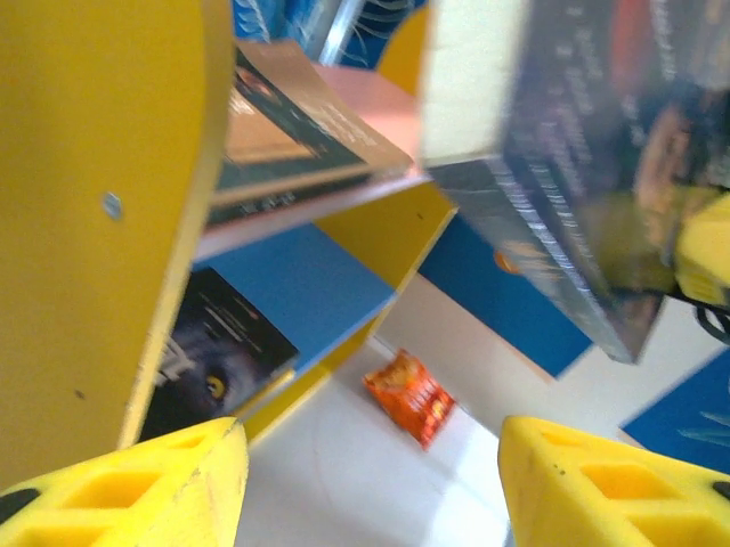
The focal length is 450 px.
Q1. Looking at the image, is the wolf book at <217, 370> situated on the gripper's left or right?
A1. left

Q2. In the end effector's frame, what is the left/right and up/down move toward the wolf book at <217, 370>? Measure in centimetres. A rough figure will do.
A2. Left by 14 cm, down by 18 cm.

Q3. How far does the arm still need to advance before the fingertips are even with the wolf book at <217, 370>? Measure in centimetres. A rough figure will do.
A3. Approx. 26 cm.

